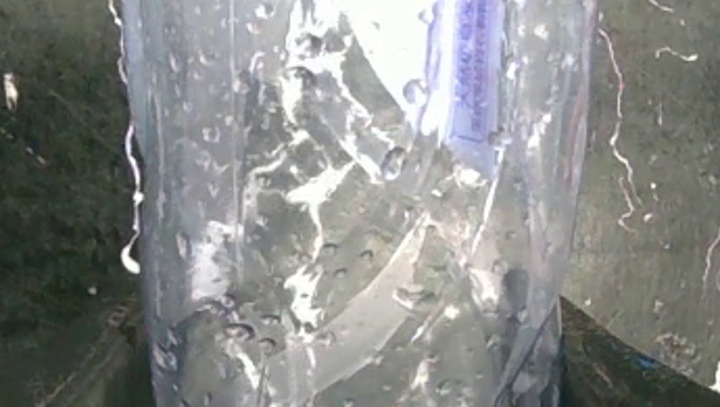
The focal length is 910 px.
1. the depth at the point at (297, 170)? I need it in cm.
It's about 9.9 centimetres away.
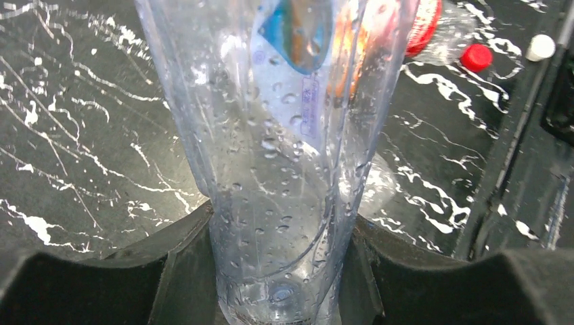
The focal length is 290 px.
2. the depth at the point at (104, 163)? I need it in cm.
It's about 26.2 centimetres away.
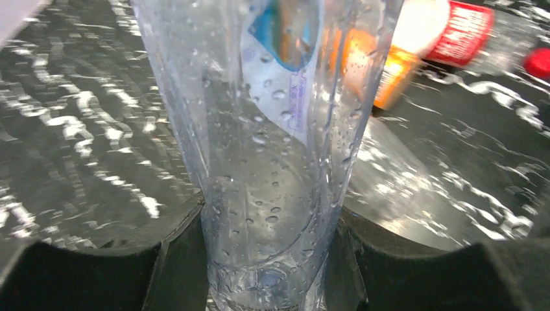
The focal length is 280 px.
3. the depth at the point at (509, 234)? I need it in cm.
It's about 28.4 centimetres away.
